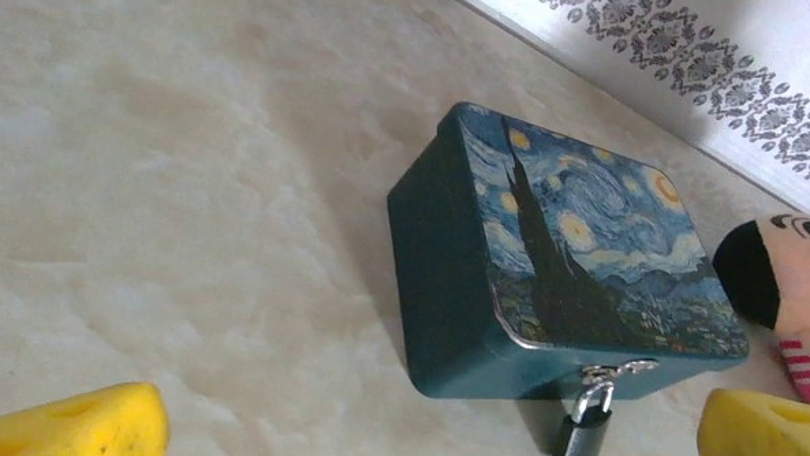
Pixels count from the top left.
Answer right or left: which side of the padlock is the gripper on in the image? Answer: left
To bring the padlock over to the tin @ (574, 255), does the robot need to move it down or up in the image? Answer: up
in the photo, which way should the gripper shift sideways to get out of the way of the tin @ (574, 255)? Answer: left
